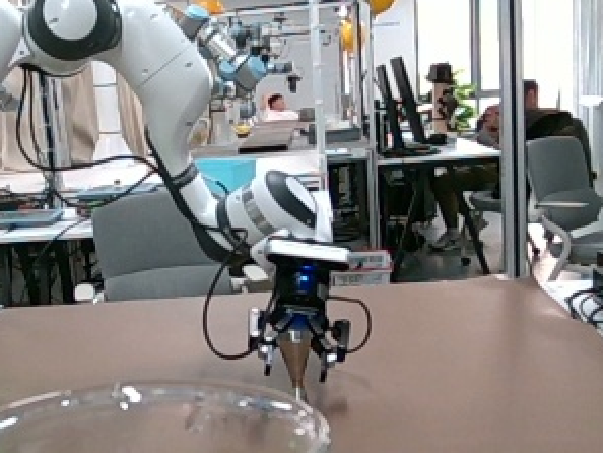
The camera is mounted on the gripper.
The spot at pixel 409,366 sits 1.20 metres from the camera.
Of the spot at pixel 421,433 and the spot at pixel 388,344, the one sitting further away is the spot at pixel 388,344.
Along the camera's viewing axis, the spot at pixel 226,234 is 1.02 metres out.
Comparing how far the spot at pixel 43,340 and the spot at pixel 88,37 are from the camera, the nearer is the spot at pixel 88,37.
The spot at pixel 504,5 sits 1.55 metres from the camera.
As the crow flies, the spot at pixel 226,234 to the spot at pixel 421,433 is 0.35 metres.
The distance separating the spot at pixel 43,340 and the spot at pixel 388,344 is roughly 0.64 metres.
